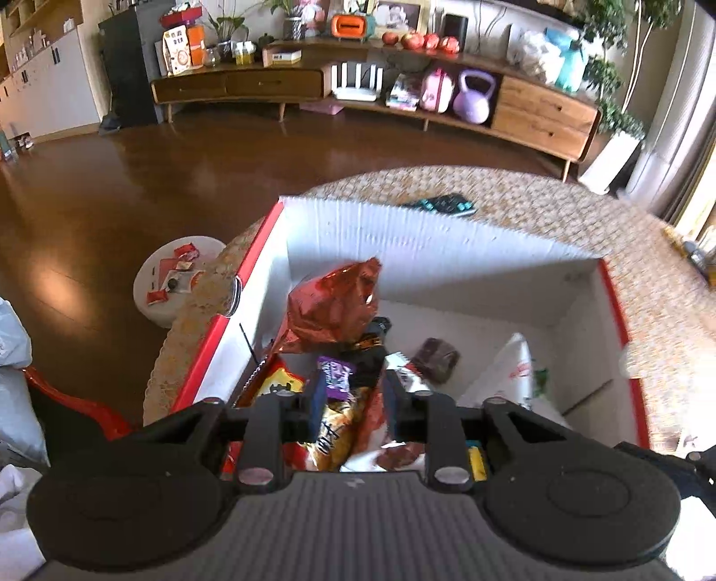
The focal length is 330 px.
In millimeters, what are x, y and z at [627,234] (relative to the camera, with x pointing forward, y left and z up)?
(434, -477, 111)

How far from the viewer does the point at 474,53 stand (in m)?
1.339

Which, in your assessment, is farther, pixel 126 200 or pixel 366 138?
pixel 366 138

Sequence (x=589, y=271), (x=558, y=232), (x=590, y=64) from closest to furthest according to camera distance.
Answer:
(x=589, y=271)
(x=558, y=232)
(x=590, y=64)

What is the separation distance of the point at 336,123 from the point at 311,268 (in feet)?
5.436

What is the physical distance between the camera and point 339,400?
209 mm

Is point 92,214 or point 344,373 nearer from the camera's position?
point 344,373

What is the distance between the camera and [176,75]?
1476 millimetres

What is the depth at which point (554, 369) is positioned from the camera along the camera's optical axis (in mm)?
281

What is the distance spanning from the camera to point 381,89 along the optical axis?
4.937 ft

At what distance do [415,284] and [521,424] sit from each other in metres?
0.224

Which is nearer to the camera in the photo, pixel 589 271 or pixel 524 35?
pixel 589 271

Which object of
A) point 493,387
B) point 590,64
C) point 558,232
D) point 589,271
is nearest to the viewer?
point 493,387

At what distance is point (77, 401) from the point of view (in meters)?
0.568

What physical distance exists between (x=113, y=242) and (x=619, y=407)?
1568 mm

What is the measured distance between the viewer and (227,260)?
35.6cm

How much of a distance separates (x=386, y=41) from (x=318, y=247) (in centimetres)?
152.6

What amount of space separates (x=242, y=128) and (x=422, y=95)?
0.993 metres

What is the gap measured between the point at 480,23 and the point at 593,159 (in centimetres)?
92.8

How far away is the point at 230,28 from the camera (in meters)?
1.459

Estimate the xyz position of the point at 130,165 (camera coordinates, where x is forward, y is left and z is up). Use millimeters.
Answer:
(1493, 1276, 756)

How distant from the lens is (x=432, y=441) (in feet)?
0.240

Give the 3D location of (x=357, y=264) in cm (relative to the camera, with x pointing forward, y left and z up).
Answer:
(21.7, -0.2, 2.2)
